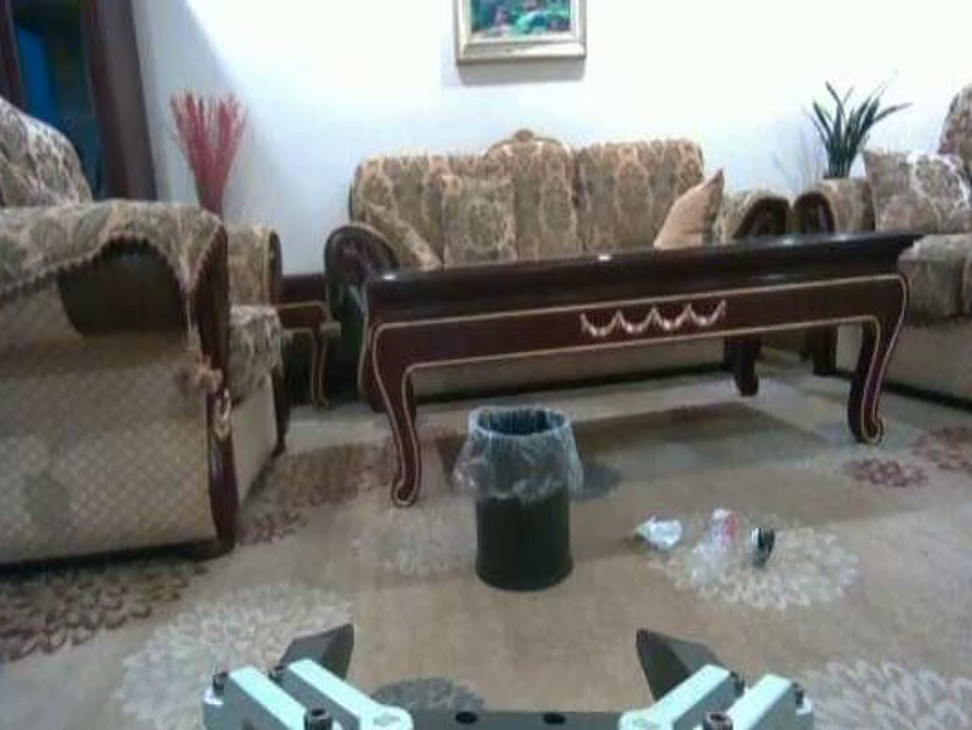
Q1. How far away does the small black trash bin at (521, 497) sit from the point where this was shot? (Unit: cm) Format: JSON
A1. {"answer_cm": 121.5}

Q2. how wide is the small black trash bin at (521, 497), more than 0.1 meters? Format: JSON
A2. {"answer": true}

